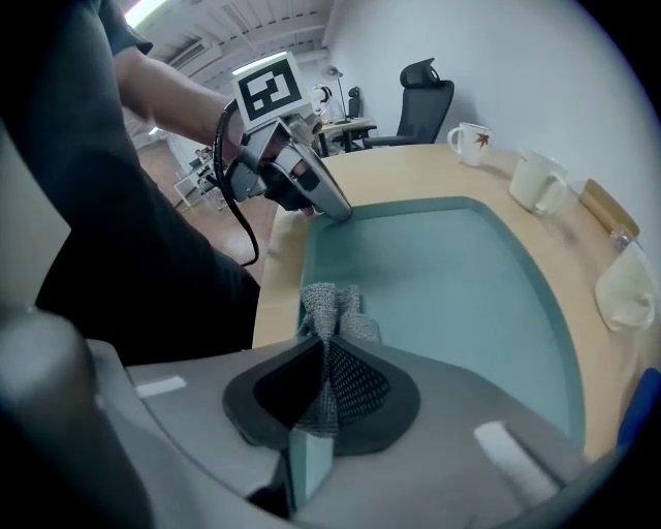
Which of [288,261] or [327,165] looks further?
[327,165]

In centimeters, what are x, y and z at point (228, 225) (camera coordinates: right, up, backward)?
(-146.4, 50.8, -201.3)

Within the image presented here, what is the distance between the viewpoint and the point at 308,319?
0.120 meters

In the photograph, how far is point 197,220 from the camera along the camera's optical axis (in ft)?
8.111

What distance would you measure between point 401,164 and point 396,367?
36.9 centimetres

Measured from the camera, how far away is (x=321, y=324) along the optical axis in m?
0.113

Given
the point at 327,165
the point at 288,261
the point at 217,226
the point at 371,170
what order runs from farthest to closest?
the point at 217,226
the point at 327,165
the point at 371,170
the point at 288,261

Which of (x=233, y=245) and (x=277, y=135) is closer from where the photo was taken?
(x=277, y=135)

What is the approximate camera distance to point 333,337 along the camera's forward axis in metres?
0.103

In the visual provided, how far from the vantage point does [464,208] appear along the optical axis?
173 mm

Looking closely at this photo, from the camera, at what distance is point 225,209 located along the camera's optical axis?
2395 mm

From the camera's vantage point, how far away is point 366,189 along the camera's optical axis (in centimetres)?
24.6

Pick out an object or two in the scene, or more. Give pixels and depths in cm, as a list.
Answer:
- grey knitted cloth (334, 309): 12.1 cm

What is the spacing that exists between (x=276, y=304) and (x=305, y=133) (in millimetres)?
186

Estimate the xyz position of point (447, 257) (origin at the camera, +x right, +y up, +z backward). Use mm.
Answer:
(121, 3, -136)

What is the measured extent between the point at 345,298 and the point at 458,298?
0.100 metres

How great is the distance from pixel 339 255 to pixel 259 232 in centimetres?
178.4

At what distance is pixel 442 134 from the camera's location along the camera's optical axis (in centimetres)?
68.9
